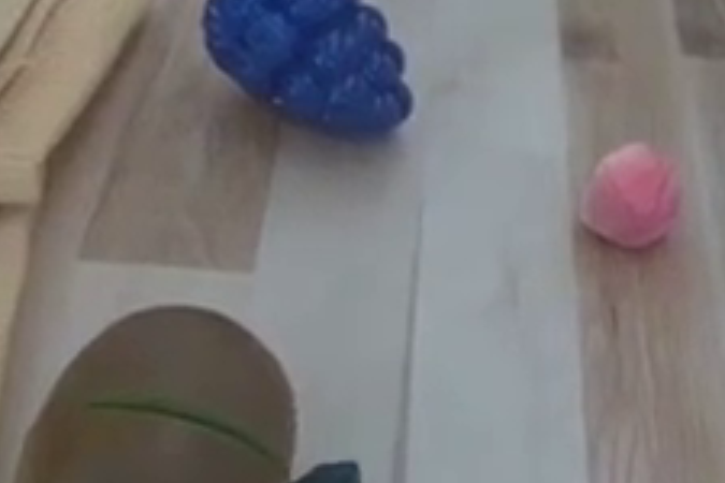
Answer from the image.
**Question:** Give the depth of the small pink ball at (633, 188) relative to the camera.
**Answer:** About 287 mm

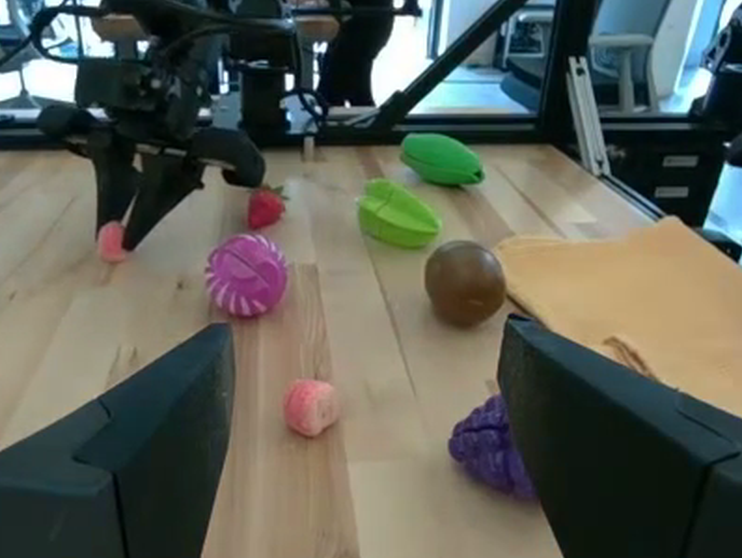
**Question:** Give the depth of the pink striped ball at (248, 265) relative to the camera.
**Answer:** About 392 mm

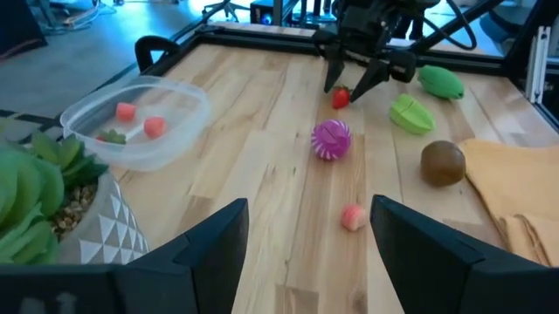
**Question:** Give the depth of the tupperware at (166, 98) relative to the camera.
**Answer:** About 472 mm

